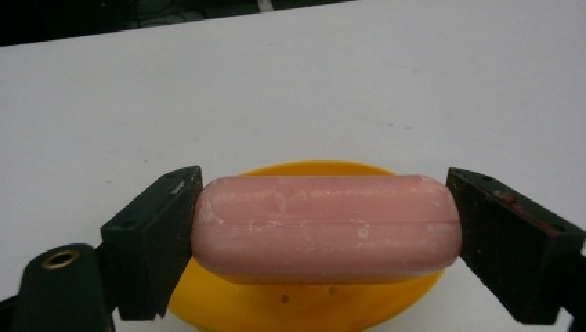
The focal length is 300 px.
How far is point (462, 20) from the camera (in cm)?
31.5
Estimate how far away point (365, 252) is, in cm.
7.7
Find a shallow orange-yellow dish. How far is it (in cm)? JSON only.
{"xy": [220, 306], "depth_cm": 14.7}
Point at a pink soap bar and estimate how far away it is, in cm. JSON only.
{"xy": [288, 230], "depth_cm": 7.8}
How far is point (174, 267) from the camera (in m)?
0.074
